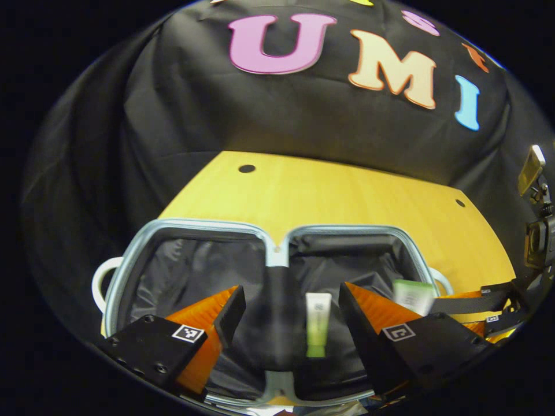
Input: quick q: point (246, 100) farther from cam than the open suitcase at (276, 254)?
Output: Yes.
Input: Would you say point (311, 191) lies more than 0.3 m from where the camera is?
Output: Yes.
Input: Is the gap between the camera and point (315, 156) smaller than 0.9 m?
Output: Yes.
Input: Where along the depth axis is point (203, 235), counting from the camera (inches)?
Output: 11.0 in.
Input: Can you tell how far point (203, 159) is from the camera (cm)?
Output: 67.4 cm.
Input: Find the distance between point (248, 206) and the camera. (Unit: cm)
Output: 42.6 cm.
